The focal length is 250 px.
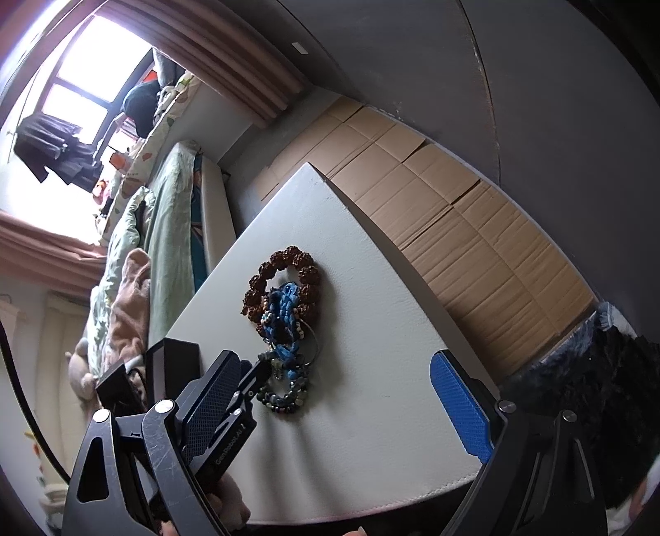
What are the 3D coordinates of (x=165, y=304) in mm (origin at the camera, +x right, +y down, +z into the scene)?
(-399, 47, 508)

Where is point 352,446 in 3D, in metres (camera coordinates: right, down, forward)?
(0.015, 0.127, 0.170)

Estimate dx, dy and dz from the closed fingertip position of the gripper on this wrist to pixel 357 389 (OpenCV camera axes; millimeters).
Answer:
(17, 44, 55)

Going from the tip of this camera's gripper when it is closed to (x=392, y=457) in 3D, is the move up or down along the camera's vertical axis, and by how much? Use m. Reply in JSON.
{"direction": "down", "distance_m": 0.089}

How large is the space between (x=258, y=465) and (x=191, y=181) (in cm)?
117.2

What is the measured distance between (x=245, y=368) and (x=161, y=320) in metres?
0.381

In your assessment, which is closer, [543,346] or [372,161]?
[543,346]

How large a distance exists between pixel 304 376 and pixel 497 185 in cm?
67.6

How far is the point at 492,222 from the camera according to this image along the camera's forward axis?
0.546 m

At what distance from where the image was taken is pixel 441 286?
1.931ft

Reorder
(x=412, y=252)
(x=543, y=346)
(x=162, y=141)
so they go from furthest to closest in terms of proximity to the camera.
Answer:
(x=162, y=141) → (x=412, y=252) → (x=543, y=346)

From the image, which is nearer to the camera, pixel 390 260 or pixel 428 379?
pixel 428 379

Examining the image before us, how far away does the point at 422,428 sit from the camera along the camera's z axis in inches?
5.72

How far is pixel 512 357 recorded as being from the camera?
0.444m

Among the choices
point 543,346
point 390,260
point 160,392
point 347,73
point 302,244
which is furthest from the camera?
point 347,73

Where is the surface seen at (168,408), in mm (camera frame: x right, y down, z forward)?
(-57, 43, 66)

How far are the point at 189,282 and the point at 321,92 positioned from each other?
4.365 feet

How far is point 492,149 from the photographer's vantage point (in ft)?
1.458

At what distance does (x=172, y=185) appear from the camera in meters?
0.848

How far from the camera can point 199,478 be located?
0.381ft

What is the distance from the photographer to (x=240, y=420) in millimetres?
157

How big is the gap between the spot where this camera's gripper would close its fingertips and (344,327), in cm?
7.7

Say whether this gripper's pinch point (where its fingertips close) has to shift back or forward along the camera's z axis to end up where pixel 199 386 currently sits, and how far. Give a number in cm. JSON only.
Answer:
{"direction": "back", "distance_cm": 4.7}

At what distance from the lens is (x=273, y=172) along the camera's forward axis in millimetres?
1182

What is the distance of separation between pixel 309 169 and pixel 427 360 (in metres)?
0.249

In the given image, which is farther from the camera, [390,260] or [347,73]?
[347,73]

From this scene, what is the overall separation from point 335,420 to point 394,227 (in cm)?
61.5
